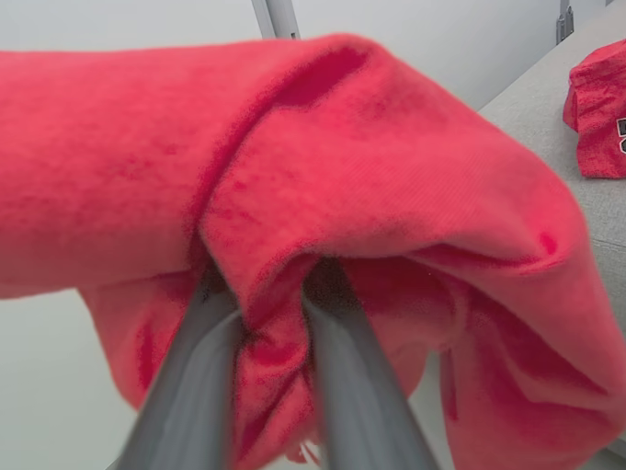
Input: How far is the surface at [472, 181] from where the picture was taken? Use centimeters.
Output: About 8.4 cm.
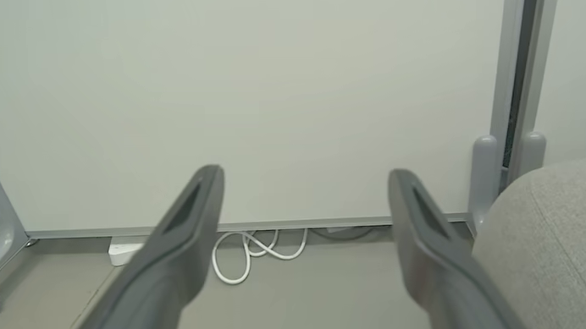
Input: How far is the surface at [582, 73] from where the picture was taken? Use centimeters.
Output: About 63.1 cm.
